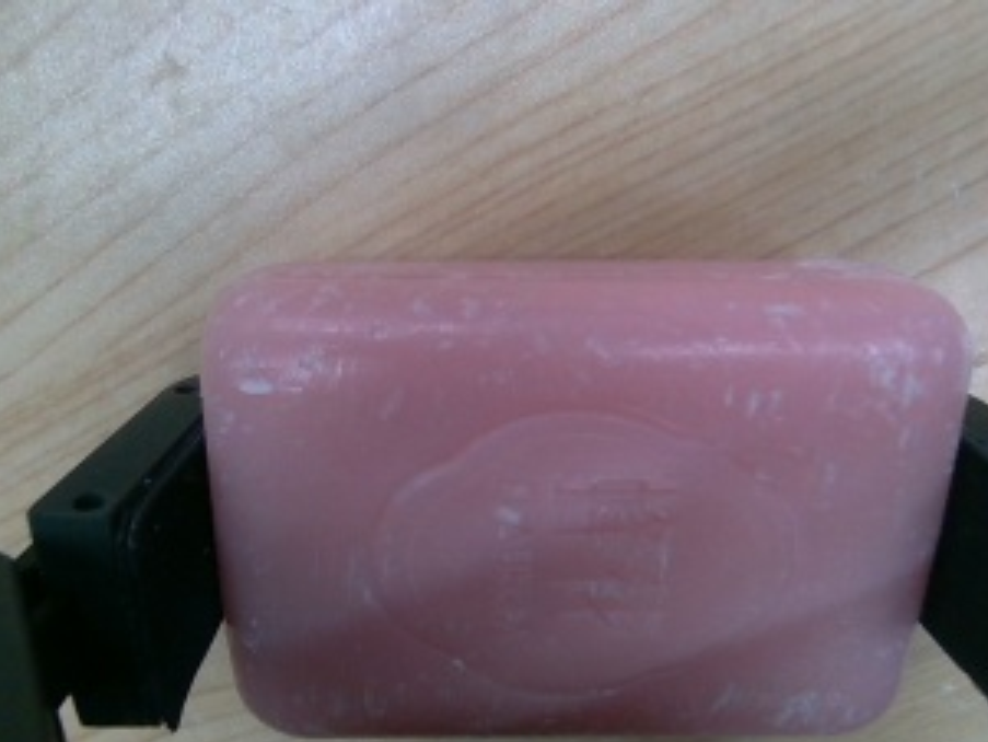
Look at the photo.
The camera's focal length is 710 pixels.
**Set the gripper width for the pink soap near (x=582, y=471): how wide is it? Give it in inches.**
2.0 in

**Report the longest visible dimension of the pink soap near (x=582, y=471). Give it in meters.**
0.074 m

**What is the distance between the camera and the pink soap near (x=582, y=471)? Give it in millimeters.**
68 mm

